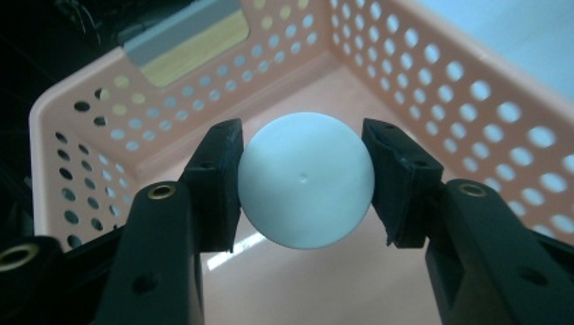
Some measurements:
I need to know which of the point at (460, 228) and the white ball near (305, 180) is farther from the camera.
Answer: white ball near (305, 180)
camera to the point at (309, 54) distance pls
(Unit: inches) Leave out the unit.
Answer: 9.5
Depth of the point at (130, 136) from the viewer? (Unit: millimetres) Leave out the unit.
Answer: 219
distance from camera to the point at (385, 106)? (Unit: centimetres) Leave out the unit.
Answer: 21.3
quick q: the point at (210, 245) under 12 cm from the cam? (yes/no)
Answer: yes
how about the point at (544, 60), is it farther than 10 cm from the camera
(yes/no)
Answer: yes
